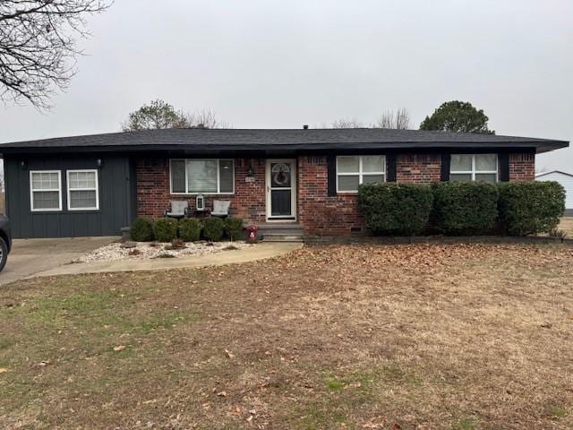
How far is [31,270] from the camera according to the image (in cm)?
777

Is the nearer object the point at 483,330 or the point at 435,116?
the point at 483,330

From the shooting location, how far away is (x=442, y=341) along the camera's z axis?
12.9 ft

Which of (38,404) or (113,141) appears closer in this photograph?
(38,404)

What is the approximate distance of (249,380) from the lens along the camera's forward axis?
10.4 feet

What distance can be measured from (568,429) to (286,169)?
11128 mm

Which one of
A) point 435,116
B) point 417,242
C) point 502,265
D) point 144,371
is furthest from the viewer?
point 435,116

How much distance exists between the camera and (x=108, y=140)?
12906 mm

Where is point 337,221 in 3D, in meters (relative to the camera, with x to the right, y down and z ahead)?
(1.44, 0.19, 12.08)

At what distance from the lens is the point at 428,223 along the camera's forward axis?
11492 millimetres

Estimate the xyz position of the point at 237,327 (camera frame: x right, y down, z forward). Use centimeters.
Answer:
(-50, 115, 442)

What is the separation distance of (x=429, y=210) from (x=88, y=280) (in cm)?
791

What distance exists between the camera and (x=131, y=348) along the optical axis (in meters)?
3.85

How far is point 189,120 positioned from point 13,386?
122 feet

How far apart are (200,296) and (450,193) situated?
7.51 m

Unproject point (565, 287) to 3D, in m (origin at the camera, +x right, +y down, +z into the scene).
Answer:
(3.91, 1.01, 6.07)

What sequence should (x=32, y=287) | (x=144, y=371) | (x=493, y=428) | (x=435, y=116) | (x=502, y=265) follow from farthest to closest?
(x=435, y=116)
(x=502, y=265)
(x=32, y=287)
(x=144, y=371)
(x=493, y=428)

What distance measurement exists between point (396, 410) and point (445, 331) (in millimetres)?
1748

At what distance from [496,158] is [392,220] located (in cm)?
421

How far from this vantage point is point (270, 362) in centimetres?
348

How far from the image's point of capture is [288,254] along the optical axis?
9414 mm

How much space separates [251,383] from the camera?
3104 millimetres

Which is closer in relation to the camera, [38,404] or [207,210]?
[38,404]
